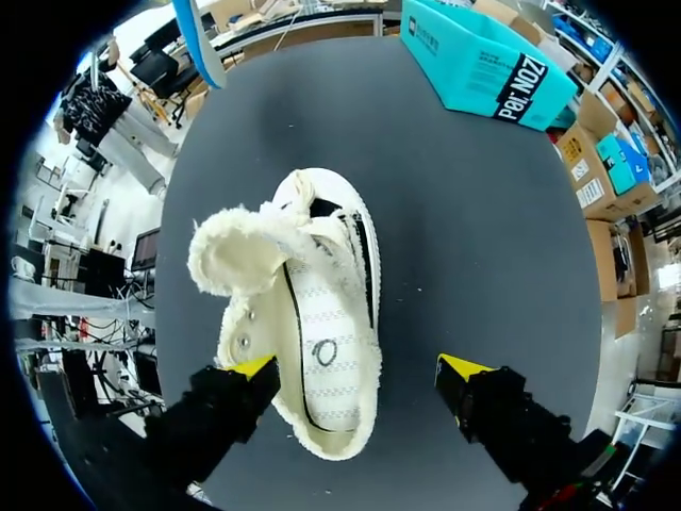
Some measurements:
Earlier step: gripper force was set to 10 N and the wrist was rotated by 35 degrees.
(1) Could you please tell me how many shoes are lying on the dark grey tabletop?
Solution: Just one
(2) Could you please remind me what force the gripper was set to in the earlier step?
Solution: The gripper force was set to 10 N.
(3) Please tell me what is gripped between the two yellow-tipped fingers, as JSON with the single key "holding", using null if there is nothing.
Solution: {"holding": null}
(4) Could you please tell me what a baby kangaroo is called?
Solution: A joey
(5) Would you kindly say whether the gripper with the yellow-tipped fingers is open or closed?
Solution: It is open
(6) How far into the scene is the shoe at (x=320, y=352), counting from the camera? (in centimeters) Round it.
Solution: 19 centimeters
